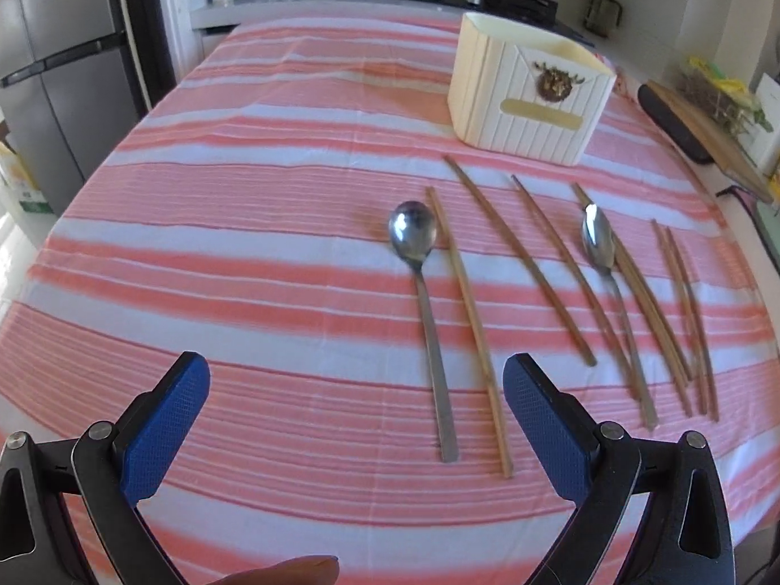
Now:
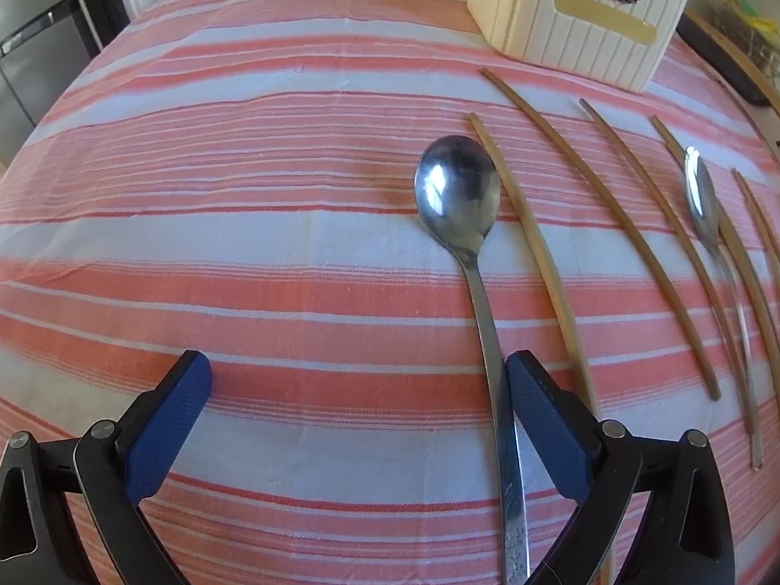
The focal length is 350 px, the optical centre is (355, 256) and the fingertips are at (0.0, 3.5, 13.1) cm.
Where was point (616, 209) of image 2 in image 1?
[518, 246]
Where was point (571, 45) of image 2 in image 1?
[512, 135]
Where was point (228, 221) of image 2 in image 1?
[284, 238]
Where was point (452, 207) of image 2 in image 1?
[407, 238]
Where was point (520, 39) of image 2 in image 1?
[476, 132]
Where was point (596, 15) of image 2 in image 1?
[531, 113]
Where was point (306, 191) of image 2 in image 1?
[329, 226]
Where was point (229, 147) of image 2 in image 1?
[281, 196]
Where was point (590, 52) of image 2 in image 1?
[527, 139]
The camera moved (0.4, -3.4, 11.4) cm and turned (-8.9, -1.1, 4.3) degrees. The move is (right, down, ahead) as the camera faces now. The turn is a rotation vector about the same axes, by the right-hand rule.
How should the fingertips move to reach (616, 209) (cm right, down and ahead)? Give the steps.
In image 1: (518, 246)
Lens distortion: too large to triangulate
Depth by eye ~ 13.8 cm
Right of the camera ~ 13.1 cm
Down from the camera ~ -2.3 cm
Offset = (right, down, depth) - fingertips = (13.1, -2.3, 13.8) - (0.0, 3.5, 13.1) = (13.1, -5.8, 0.7) cm
Between the fingers? no
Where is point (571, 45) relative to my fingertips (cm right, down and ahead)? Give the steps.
In image 1: (512, 135)
Lens distortion: too large to triangulate
Depth by eye ~ 18.1 cm
Right of the camera ~ 15.5 cm
Down from the camera ~ -15.1 cm
Offset = (right, down, depth) - fingertips = (15.5, -15.1, 18.1) - (0.0, 3.5, 13.1) = (15.5, -18.6, 5.0) cm
Between the fingers? no
